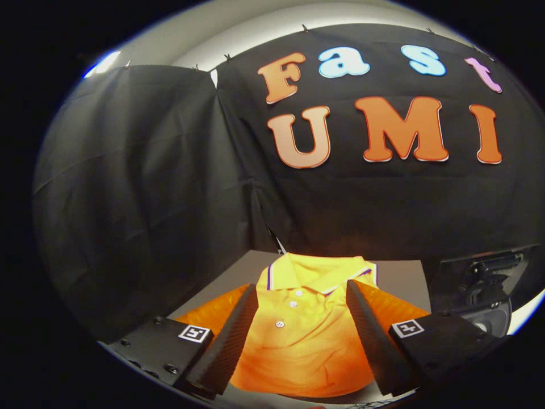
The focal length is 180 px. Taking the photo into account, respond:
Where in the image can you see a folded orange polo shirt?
(301, 329)

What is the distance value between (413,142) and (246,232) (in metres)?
0.974

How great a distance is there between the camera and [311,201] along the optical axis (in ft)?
2.995

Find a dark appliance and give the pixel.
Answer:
[483, 290]

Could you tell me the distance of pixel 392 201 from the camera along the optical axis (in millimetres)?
684

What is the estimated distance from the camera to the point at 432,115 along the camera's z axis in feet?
1.393

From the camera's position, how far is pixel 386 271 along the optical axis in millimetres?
298

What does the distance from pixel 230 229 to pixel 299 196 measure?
1.346 feet

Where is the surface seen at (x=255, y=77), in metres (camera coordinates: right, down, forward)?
(-0.131, -0.795, 0.762)

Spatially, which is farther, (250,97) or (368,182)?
(250,97)

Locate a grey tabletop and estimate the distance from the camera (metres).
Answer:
(403, 278), 0.258 metres

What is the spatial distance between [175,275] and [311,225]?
0.767m

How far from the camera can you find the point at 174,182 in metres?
0.698

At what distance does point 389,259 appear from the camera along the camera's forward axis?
0.800 meters

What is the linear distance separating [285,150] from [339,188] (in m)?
0.333

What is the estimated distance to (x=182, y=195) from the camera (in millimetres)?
735

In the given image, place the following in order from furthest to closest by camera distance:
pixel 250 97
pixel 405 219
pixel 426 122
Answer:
pixel 250 97 > pixel 405 219 > pixel 426 122

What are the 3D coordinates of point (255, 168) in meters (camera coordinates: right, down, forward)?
(-0.096, -0.223, 0.993)

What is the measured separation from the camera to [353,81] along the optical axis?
55.0 centimetres

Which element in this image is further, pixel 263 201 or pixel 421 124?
pixel 263 201
